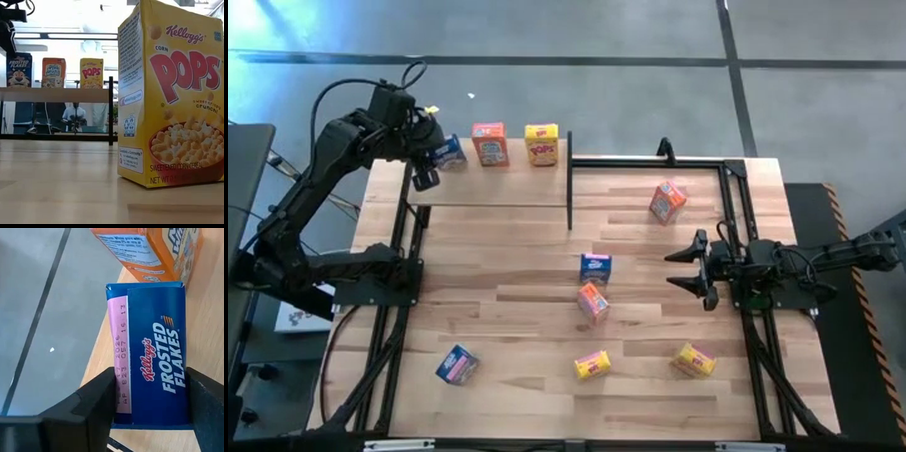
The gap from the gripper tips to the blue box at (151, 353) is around 23 mm.
